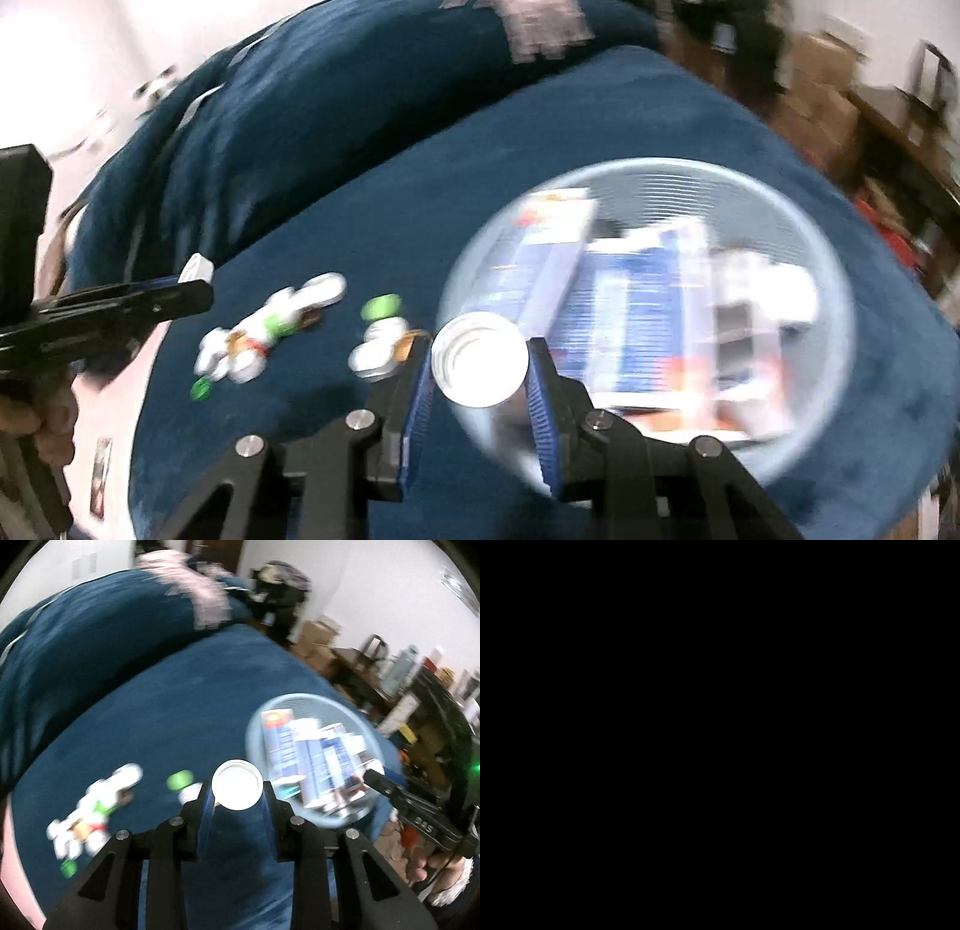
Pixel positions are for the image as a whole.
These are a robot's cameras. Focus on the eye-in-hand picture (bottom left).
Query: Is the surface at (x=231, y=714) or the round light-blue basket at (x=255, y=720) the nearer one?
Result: round light-blue basket at (x=255, y=720)
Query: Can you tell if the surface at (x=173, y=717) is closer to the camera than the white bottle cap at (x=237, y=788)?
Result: No
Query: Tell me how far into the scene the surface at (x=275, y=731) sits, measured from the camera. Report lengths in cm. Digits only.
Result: 27.6
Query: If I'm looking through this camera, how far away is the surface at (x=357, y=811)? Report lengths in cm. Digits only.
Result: 21.0
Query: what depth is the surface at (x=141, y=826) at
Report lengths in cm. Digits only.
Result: 23.7
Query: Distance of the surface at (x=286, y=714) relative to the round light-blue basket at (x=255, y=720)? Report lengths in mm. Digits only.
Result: 53
